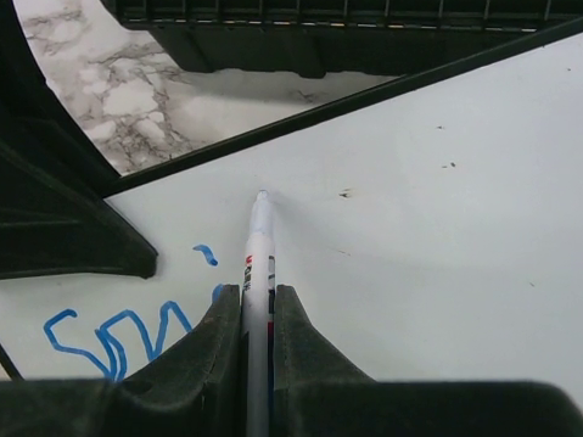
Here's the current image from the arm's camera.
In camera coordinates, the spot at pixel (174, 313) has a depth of 211 mm.
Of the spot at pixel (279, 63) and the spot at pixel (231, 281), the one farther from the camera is the spot at pixel (279, 63).
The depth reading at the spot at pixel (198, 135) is 429 mm.
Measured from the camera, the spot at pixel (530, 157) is 181 mm away.
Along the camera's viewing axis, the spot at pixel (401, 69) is 378 mm out.
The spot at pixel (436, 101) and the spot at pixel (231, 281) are 109 mm apart.
